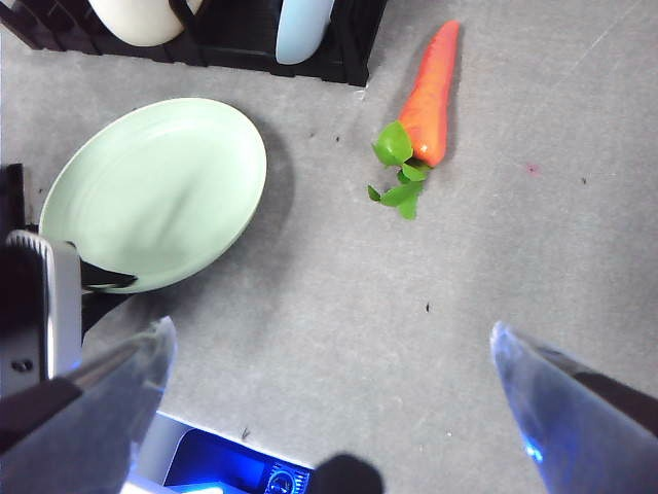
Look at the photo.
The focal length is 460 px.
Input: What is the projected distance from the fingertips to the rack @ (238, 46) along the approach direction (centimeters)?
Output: 35.6 centimeters.
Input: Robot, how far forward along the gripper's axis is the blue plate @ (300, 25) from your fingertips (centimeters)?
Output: 23.1 centimeters.
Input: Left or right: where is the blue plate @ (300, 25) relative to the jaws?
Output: Left.
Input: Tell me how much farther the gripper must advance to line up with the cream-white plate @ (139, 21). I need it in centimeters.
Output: 29.9 centimeters.
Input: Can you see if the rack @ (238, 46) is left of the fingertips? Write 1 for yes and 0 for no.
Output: 1
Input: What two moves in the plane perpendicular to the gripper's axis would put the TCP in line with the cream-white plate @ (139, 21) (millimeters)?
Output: 158 millimeters left / 105 millimeters up.
